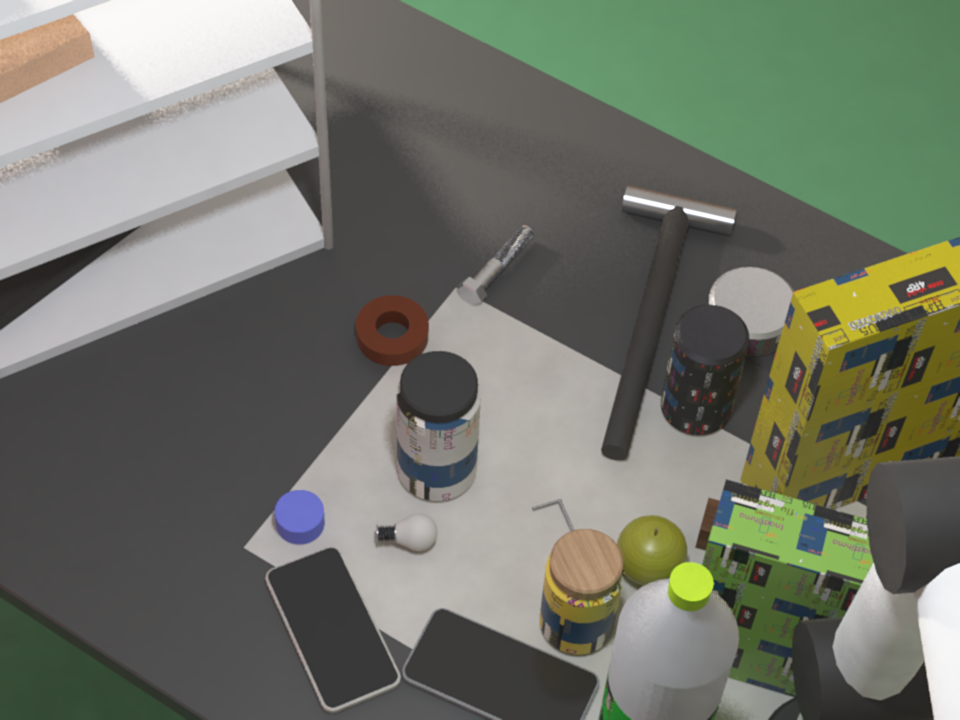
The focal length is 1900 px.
**Camera-to-point at (358, 609) range (metres)? Roughly is fine.**
1.6 m

**I want to know how far the jar near (438, 425) is from the phone near (496, 672). Measure in metres. Roughly is fine.**
0.2 m

**Find the depth of the cylinder near (299, 517). Measure in metres. Roughly is fine.**
1.7 m

**distance from camera to the jar near (438, 425) (metres)? Roughly is fine.**
1.6 m

